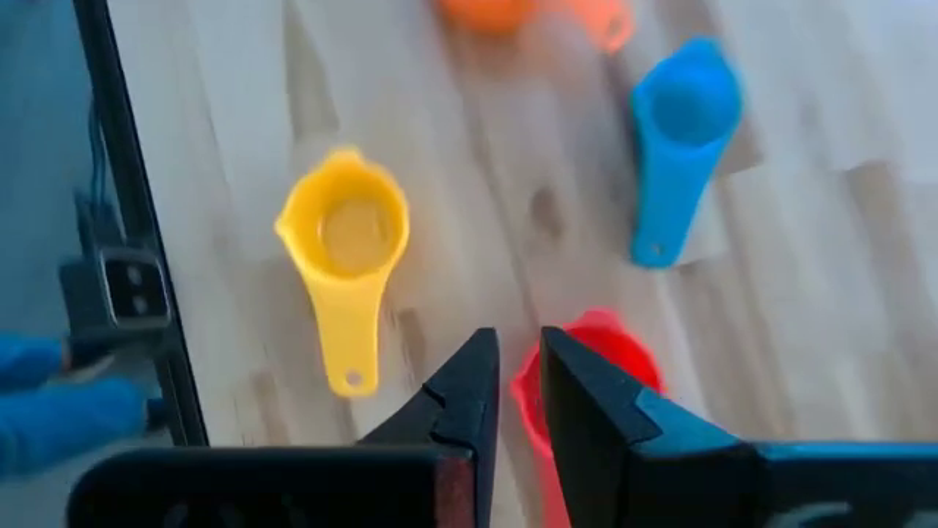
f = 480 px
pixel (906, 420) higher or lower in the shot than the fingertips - lower
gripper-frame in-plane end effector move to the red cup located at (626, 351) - 0.07m to the right, 0.08m down
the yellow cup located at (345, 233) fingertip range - 0.22m
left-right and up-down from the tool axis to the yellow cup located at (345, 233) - 0.10m to the left, 0.03m down
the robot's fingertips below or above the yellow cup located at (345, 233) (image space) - below
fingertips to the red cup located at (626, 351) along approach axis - 0.14m
